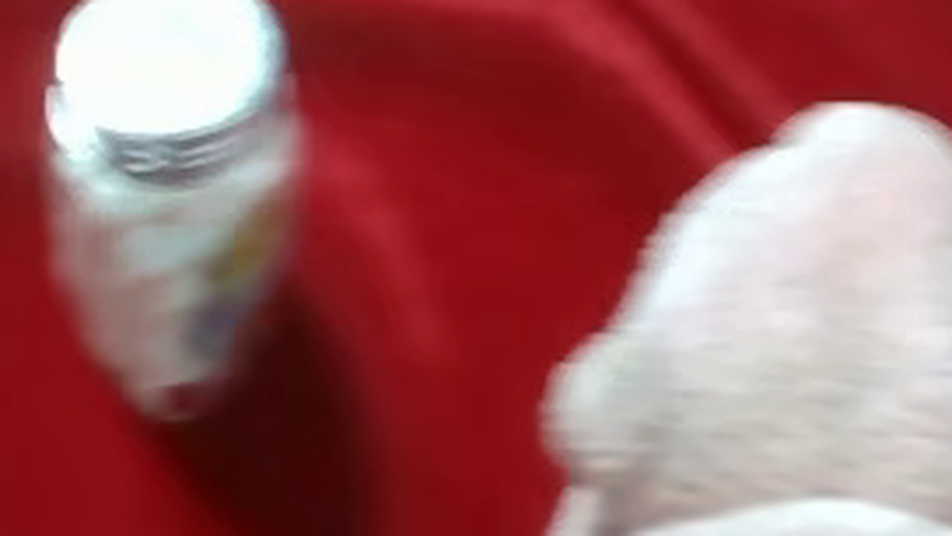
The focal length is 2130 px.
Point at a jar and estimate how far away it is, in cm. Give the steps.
Location: (173, 82)
Edge pixels: (50, 199), (291, 189)
Apparent span = sqrt((291 - 50)**2 + (199 - 189)**2) = 241 px
True span ~ 3.8 cm
Depth = focal length * true span / apparent span = 2130 * 3.8 / 241 = 33.6 cm
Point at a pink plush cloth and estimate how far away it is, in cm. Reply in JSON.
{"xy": [855, 471], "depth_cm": 30.9}
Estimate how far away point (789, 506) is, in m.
0.304
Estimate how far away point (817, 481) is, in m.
0.310
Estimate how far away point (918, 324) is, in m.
0.312
